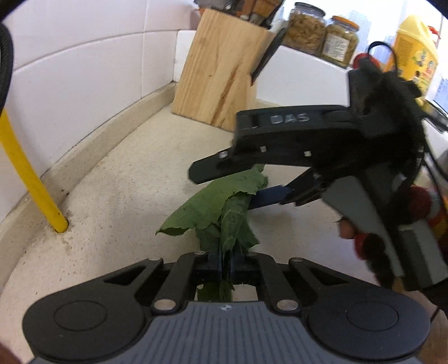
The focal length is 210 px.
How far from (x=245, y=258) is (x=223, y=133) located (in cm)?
29.4

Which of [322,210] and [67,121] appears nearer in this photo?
[67,121]

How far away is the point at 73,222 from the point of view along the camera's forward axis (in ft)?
0.63

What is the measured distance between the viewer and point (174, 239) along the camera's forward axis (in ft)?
0.69

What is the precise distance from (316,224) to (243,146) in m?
0.18

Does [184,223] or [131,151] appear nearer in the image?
[184,223]

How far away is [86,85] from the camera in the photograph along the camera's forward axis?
196 millimetres

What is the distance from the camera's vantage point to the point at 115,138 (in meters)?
0.28

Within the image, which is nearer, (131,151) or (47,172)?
(47,172)

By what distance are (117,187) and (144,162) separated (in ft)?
0.19

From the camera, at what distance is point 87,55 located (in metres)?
0.17

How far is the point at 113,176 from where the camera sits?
24.9 centimetres

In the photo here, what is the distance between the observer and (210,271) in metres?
0.09

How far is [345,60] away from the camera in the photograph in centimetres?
31.2

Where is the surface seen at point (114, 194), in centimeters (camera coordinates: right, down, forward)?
(-13.4, 0.0, 23.1)

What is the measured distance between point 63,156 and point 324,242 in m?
0.34

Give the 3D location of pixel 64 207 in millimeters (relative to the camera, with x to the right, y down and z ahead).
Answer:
(-195, 15, 200)
